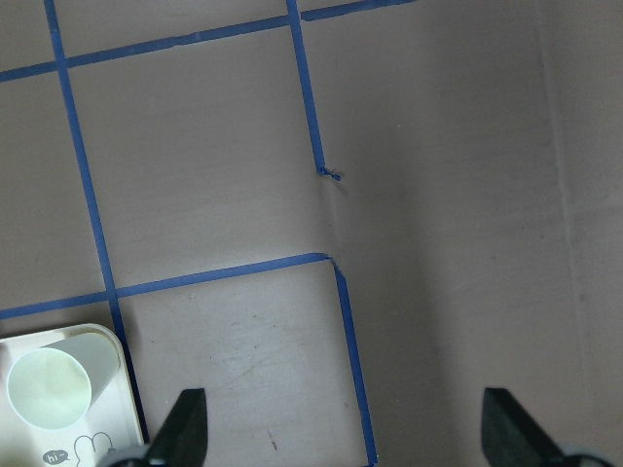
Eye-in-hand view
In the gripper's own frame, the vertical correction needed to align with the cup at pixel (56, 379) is 11.6 centimetres down.
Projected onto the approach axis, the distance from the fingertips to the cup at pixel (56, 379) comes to 27.7 centimetres.
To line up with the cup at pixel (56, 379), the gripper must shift left.
